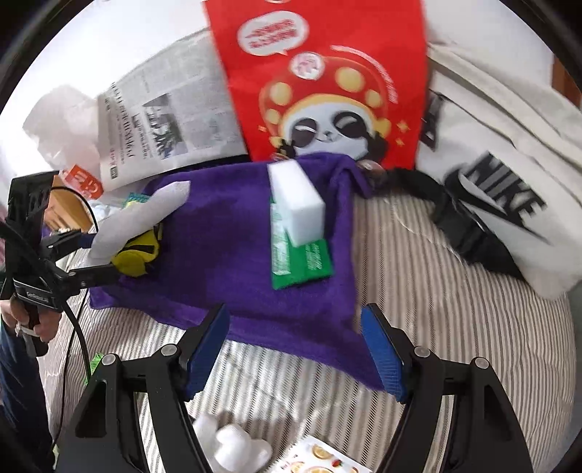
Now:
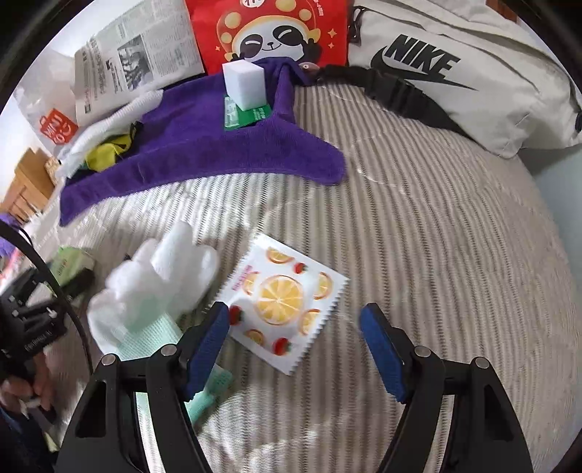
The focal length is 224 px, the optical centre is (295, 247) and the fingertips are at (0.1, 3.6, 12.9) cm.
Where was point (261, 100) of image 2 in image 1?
[316, 235]
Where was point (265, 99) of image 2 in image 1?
[321, 232]
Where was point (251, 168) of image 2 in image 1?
[302, 352]
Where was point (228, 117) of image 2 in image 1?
[276, 252]
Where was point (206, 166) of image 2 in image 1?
[254, 334]
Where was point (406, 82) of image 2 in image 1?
[481, 226]
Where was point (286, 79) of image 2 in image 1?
[346, 197]
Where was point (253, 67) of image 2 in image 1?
[310, 195]
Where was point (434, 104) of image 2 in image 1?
[502, 247]
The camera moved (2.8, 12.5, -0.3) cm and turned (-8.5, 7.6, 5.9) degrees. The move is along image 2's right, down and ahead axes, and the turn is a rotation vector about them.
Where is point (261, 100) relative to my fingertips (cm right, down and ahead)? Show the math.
In image 1: (316, 235)
Lens distortion: too large to triangulate
Depth by eye: about 21.4 cm
Right of the camera: about -3.9 cm
Down from the camera: about -16.9 cm
From the fingertips = (right, down, depth) - fingertips = (-3.9, -16.9, 21.4) - (0.1, 3.6, 12.9) = (-4.0, -20.5, 8.5) cm
Between the fingers? no
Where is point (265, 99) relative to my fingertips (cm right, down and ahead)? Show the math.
In image 1: (321, 232)
Lens distortion: too large to triangulate
Depth by eye: about 21.6 cm
Right of the camera: about -3.5 cm
Down from the camera: about -17.2 cm
From the fingertips = (right, down, depth) - fingertips = (-3.5, -17.2, 21.6) - (0.1, 3.6, 12.9) = (-3.6, -20.8, 8.7) cm
Between the fingers? no
